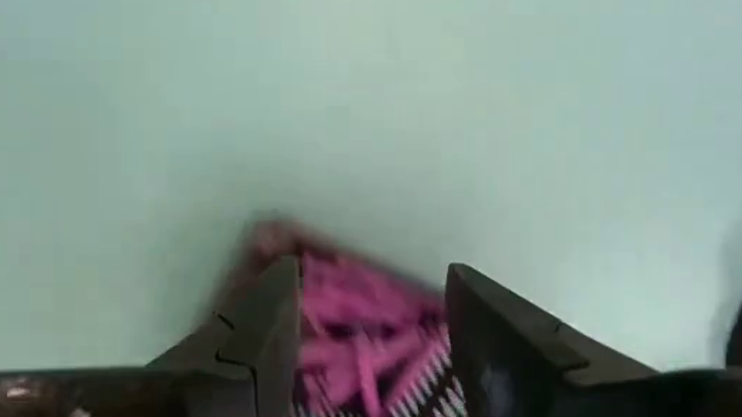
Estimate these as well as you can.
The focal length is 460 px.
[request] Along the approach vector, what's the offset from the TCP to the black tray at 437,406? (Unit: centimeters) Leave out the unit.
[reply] 9.1
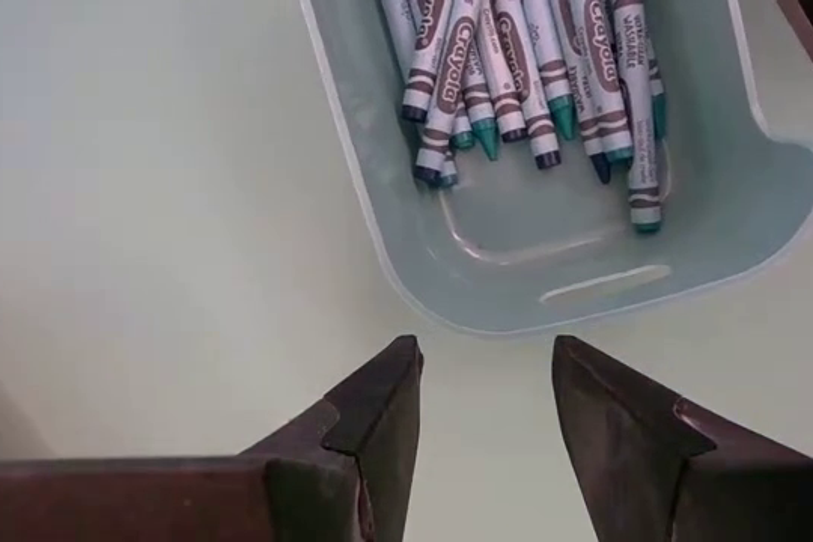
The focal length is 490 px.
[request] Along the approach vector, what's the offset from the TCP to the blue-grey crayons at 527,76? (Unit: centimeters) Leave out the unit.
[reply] 7.0
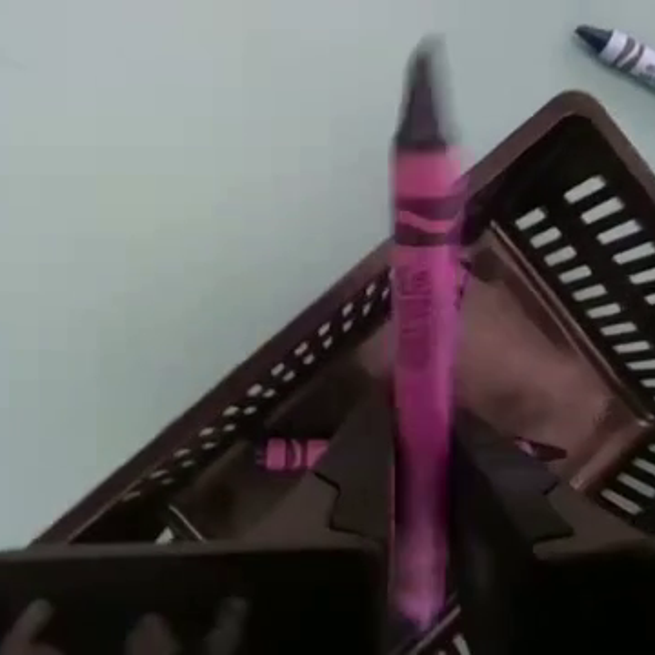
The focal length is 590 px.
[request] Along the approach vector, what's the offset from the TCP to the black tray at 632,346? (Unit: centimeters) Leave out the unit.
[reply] 6.8
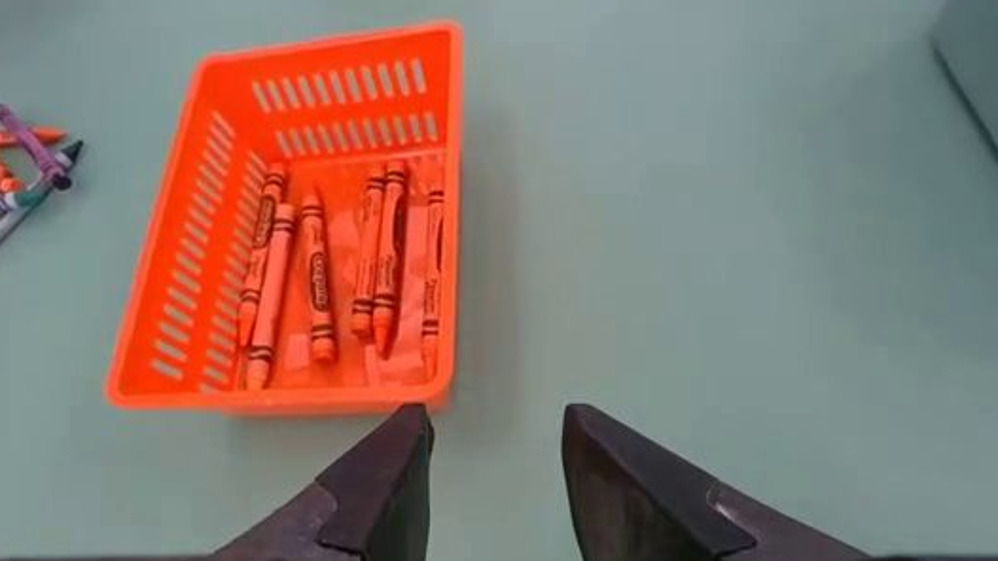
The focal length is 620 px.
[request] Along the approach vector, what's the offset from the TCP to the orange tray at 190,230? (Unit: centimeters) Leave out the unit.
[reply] 14.6
